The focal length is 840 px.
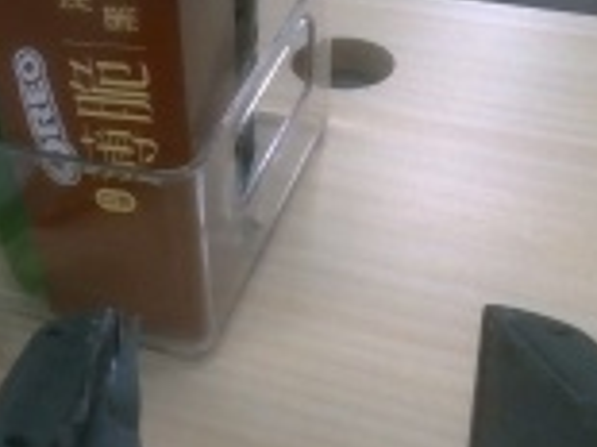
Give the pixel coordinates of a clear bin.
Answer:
(256, 136)

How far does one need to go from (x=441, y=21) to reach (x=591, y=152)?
4.93 inches

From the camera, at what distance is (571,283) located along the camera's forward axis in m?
0.30

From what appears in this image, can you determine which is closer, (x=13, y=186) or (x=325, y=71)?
(x=13, y=186)

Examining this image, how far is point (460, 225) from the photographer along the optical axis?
0.33 meters

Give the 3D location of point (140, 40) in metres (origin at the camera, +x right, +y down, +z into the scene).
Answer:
(-0.038, -0.043, 0.202)

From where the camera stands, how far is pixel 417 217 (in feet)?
1.08

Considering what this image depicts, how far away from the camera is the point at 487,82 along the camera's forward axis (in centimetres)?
40.5

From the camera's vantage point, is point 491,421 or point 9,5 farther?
point 9,5

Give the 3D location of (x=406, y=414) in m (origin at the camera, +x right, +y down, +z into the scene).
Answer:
(0.033, 0.059, 0.258)

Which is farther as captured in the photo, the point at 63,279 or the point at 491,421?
the point at 63,279

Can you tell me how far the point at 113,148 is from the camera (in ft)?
0.73

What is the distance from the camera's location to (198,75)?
0.22 metres

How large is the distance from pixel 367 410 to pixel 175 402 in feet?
0.20

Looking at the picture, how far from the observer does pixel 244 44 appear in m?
0.26

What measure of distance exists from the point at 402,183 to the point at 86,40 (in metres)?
0.17

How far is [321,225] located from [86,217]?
0.363ft

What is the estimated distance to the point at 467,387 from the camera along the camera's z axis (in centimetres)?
26.7
